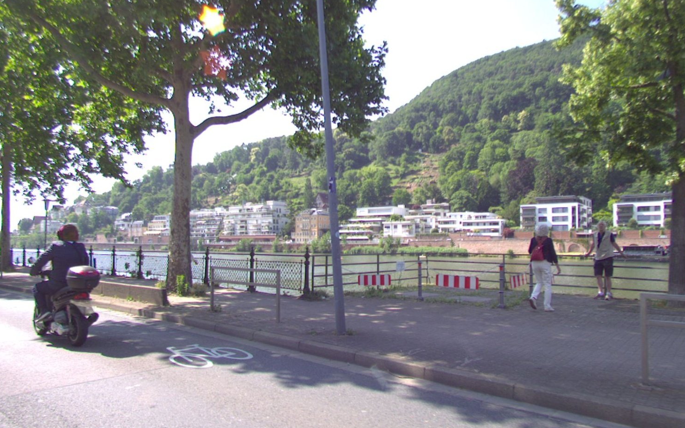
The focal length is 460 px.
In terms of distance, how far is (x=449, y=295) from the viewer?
1205 centimetres

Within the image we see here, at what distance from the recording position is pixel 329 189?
280 inches

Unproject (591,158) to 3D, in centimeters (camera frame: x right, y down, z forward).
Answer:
(573, -124, 1076)

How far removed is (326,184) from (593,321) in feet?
17.8

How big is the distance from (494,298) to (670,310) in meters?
3.53

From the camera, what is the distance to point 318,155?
627 inches

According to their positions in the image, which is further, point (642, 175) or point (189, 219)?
point (189, 219)

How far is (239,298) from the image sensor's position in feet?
39.8

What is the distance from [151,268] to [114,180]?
7.69 m

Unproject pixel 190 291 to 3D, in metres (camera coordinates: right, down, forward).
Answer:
(-3.98, 1.97, 12.04)

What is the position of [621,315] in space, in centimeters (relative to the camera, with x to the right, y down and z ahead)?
(537, 192, 891)

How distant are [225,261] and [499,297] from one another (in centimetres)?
821

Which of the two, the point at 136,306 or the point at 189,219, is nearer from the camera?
the point at 136,306

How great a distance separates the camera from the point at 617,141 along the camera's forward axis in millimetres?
10967

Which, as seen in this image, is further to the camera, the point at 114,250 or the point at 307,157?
the point at 114,250

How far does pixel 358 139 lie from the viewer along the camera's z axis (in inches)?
581

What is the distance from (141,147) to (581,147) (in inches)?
844

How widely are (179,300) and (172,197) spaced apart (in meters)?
2.78

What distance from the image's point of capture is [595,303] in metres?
10.6

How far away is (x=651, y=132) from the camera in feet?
32.0

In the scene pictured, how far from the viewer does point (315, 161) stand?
51.5 ft

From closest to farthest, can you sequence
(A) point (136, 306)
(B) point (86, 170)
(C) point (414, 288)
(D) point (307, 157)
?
(A) point (136, 306), (C) point (414, 288), (D) point (307, 157), (B) point (86, 170)

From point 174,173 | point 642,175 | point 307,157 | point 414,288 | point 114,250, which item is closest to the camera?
point 642,175
